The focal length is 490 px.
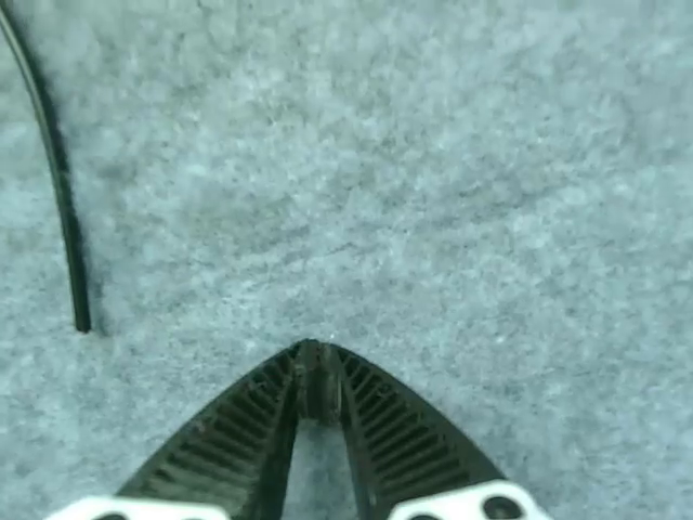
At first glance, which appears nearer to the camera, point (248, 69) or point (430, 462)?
point (430, 462)

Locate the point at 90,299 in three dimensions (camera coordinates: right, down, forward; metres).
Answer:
(-0.079, 0.011, 0.144)

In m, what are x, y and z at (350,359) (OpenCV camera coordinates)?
(-0.003, 0.027, 0.131)

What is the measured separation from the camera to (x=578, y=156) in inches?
4.80

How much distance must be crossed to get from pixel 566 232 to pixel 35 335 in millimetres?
154

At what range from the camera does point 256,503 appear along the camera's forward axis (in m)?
0.09

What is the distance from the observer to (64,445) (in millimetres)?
148

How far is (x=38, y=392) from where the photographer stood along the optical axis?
0.479 feet

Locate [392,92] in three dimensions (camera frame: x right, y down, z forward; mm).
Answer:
(8, -42, 123)

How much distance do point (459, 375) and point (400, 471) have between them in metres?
0.04

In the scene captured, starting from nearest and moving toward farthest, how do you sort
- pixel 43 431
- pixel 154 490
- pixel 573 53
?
pixel 154 490
pixel 573 53
pixel 43 431

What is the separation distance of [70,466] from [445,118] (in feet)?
0.49

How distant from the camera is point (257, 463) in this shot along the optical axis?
0.324ft

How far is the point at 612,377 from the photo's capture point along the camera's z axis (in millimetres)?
131

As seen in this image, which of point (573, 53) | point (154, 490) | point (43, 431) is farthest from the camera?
point (43, 431)

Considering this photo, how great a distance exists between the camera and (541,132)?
12.1cm

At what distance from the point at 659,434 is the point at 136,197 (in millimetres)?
153

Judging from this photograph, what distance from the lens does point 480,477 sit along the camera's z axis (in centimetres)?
9.6

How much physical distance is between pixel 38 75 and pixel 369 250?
10.2 cm

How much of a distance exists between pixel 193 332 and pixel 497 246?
0.293ft

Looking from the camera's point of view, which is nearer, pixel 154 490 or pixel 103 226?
pixel 154 490

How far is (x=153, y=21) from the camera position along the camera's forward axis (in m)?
0.13

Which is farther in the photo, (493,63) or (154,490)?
(493,63)
